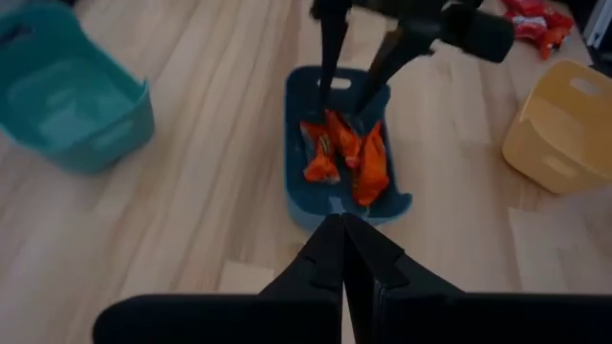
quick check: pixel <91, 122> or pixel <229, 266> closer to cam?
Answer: pixel <229, 266>
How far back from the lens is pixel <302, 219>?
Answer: 258 mm
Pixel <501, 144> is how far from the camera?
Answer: 369 mm
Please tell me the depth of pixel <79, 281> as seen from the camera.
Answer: 235 mm
